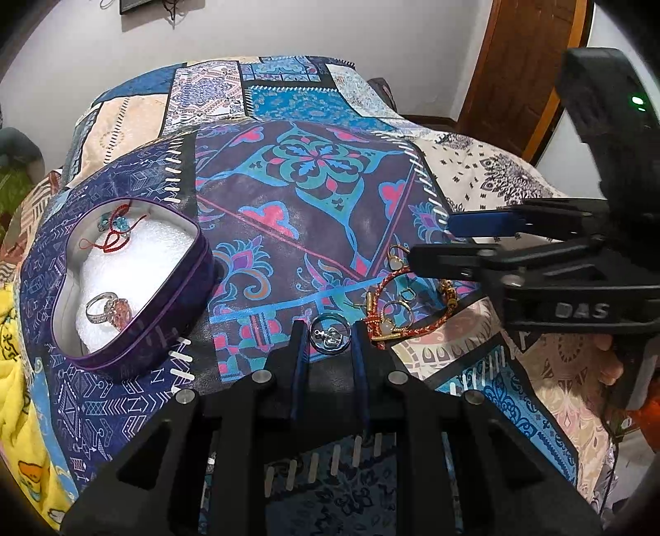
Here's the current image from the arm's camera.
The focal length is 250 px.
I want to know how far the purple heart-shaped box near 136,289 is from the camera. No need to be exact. The camera is 4 inches from the purple heart-shaped box near 136,289.
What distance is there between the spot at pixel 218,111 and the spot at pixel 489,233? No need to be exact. Looks like 19 inches.
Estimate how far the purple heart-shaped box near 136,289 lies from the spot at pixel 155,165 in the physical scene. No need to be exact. My estimate is 5 inches.
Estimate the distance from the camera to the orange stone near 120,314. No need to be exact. Looks like 3 inches.
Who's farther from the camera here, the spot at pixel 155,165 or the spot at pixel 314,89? The spot at pixel 314,89 is the more distant one.
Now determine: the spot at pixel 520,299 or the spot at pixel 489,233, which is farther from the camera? That would be the spot at pixel 489,233.
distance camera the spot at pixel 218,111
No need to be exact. The spot at pixel 218,111 sits about 15 inches away.
